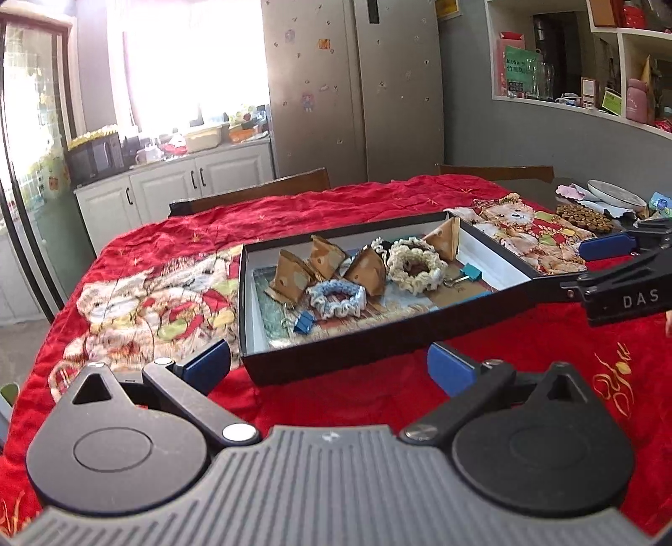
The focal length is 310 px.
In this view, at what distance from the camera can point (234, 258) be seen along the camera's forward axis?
0.469m

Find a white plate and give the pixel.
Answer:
(615, 193)

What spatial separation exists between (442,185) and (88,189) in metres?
2.028

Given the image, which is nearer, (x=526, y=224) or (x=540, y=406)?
(x=540, y=406)

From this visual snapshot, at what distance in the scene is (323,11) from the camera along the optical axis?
1.110 meters

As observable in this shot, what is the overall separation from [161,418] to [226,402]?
0.206 meters

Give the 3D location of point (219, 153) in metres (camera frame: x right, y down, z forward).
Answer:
(-0.664, -0.664, 1.670)

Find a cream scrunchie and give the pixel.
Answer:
[416,263]

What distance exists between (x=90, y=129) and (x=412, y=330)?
2541 mm

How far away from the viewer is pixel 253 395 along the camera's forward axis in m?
0.247

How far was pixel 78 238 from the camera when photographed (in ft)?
5.409

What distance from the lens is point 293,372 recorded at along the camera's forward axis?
0.255 meters

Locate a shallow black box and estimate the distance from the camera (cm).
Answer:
[357,340], 25.5 cm

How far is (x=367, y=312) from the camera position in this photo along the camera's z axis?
1.071 ft

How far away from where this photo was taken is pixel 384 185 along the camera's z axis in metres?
0.709

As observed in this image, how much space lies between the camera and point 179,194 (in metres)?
1.705

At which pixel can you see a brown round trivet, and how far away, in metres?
[584,216], 0.539 metres

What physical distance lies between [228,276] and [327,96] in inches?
48.45

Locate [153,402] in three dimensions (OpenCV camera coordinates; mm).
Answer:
(-59, 44, 83)

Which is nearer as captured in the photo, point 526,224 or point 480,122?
point 526,224

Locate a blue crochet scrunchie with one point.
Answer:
[336,299]

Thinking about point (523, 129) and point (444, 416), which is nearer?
point (444, 416)
